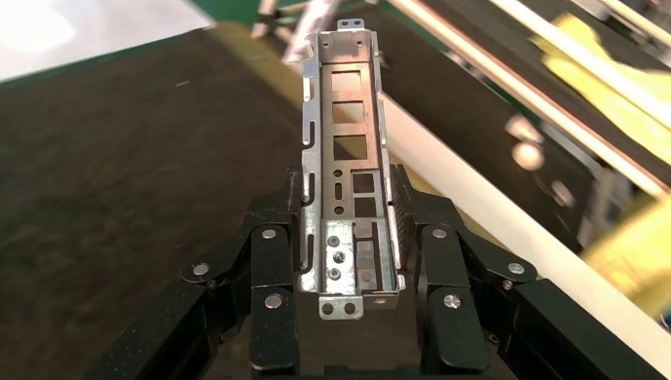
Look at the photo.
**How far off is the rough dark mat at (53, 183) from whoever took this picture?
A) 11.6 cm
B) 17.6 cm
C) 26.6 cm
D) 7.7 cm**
C)

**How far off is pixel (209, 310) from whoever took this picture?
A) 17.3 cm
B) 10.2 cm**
B)

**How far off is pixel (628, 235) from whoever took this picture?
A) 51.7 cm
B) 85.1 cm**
B)

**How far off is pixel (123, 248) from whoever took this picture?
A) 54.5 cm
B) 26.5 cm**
B)

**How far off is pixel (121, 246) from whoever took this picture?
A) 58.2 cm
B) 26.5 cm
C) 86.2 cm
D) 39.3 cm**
B)

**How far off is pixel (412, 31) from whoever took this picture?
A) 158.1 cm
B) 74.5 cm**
A)

